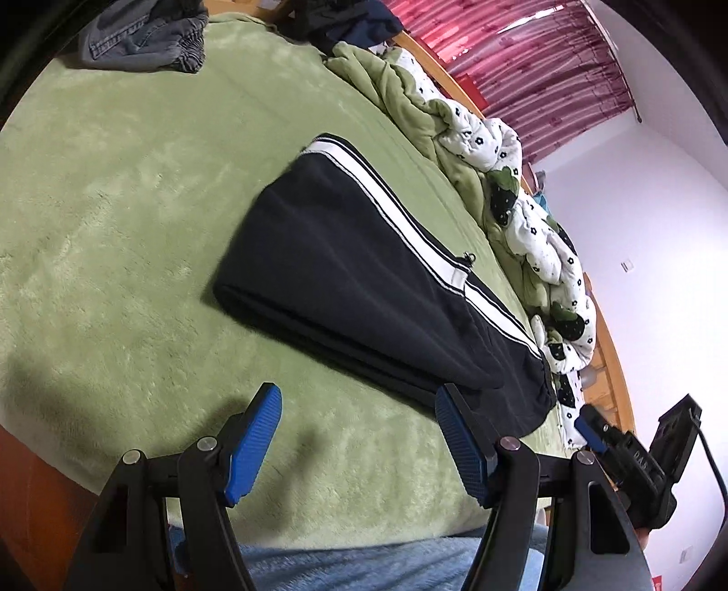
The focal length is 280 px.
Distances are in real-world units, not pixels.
The direct distance between the spot at pixel (256,424) and the spot at pixel (154,389) works out to 2.3 inches.
Of the spot at pixel (556,289) and the spot at pixel (256,424), nearest the camera position is the spot at pixel (256,424).
The depth of the spot at pixel (298,473) minus the depth of the spot at pixel (154,389) comes out to 1.4 inches.
